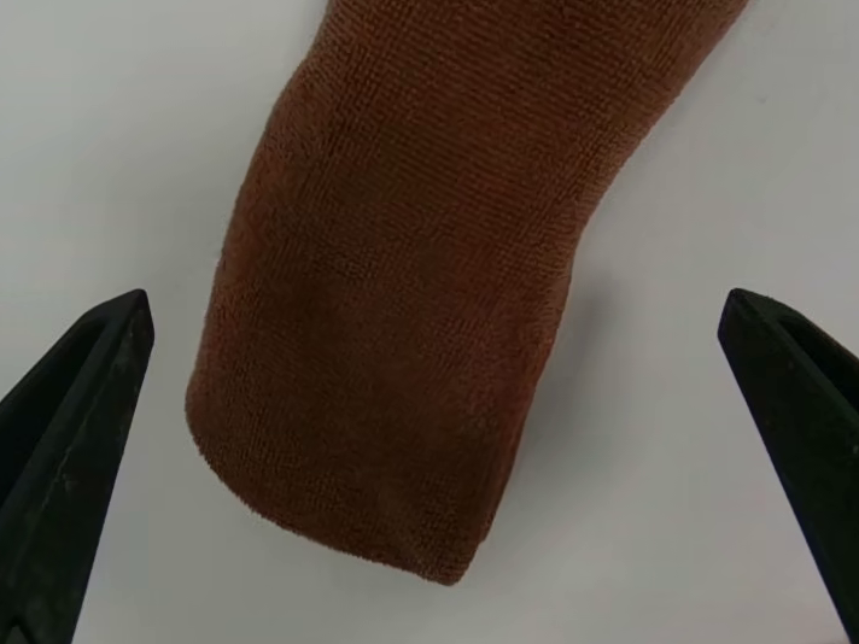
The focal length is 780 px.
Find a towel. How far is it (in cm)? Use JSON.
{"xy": [427, 255], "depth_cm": 14.3}
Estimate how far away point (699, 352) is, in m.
0.182
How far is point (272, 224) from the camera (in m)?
0.151
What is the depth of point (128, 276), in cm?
23.3
